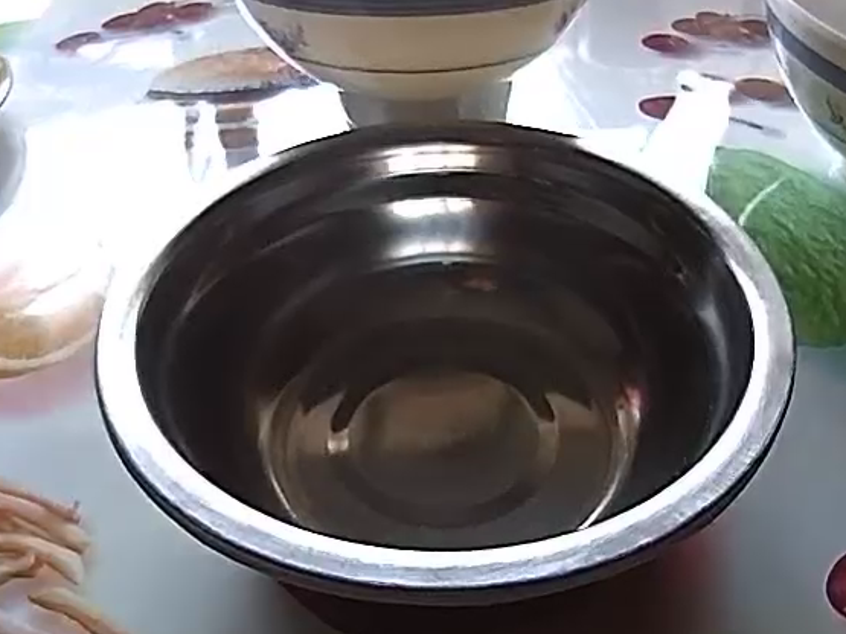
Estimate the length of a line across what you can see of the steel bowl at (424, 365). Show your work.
Physical span ≈ 12.5 cm
Edges: (96, 363), (794, 363)
Span in the image = 794 - 96 = 698 px
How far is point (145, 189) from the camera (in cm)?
27.6
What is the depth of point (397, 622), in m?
0.167
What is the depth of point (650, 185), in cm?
19.0
